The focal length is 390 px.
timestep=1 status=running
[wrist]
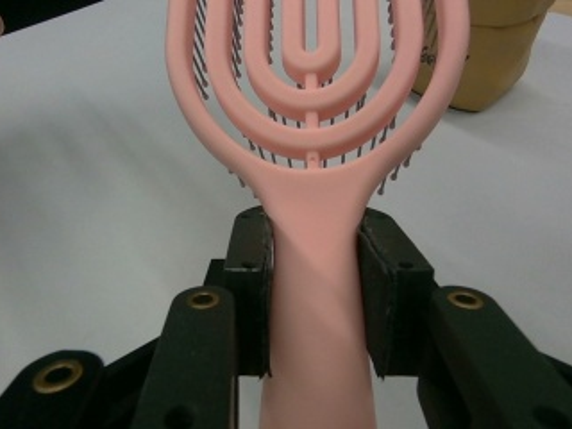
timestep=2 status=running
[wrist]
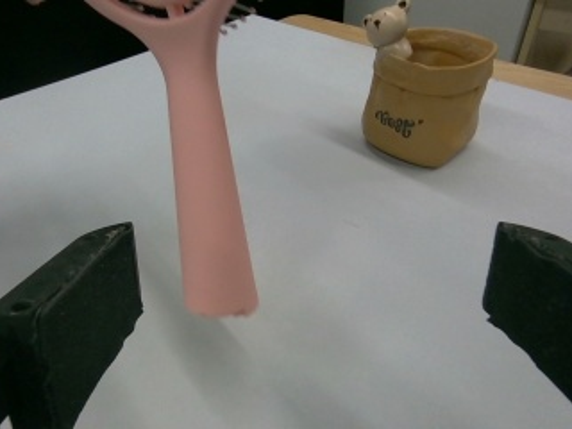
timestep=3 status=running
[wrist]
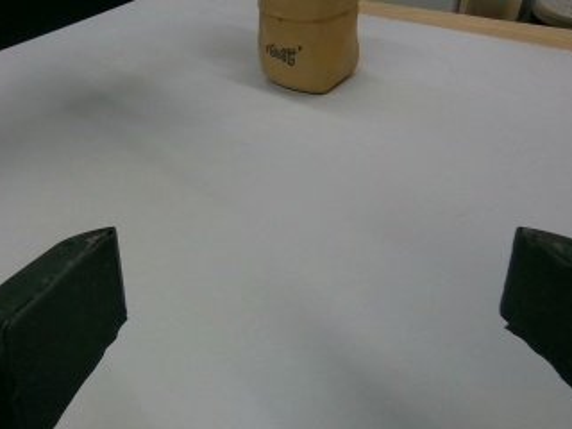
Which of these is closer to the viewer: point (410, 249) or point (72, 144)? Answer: point (410, 249)
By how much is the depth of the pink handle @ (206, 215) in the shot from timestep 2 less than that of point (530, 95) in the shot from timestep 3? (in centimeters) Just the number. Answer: 13.8
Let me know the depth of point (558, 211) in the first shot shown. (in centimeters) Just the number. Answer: 20.4
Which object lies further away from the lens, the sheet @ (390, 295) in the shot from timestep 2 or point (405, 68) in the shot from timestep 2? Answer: point (405, 68) in the shot from timestep 2
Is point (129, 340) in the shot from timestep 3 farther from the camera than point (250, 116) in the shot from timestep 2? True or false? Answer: False.
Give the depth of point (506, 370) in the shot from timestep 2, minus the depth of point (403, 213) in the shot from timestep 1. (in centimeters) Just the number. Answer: -3.7
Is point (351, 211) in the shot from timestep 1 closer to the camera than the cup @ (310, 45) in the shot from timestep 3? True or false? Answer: True.
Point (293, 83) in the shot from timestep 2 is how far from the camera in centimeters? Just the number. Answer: 42.4
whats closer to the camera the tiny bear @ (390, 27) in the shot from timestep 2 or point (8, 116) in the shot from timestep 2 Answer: tiny bear @ (390, 27) in the shot from timestep 2
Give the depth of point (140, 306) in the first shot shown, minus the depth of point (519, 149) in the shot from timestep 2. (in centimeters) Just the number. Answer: -10.7
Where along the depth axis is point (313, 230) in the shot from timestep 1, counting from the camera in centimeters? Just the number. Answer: 9.2
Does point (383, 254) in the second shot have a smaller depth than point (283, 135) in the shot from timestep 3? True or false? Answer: True.
